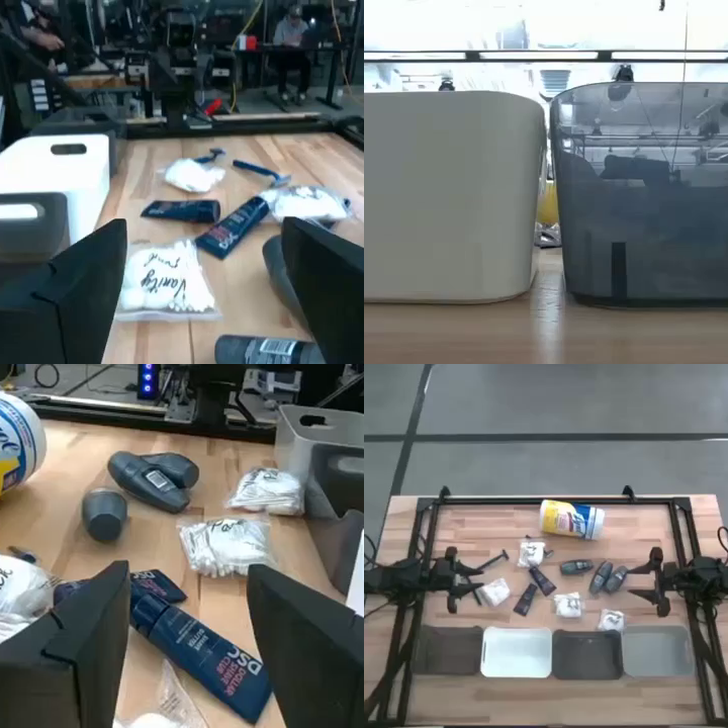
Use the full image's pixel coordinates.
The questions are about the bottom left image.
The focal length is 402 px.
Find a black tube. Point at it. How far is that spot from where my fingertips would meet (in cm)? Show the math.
Where the fingertips would meet: at (190, 579), depth ~ 11.0 cm
Black tube: at (201, 646), depth ~ 26.8 cm
Ahead = object depth - fingertip depth = 26.8 - 11.0 = 15.8 cm
Right of the fingertips ~ 2.2 cm
Down from the fingertips ~ 7.3 cm
Total distance = sqrt(ahead**2 + right**2 + down**2) = sqrt(15.8**2 + 2.2**2 + 7.3**2) = 17.5 cm
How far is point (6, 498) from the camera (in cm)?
46.0
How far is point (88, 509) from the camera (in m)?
0.40
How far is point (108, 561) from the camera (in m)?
0.38
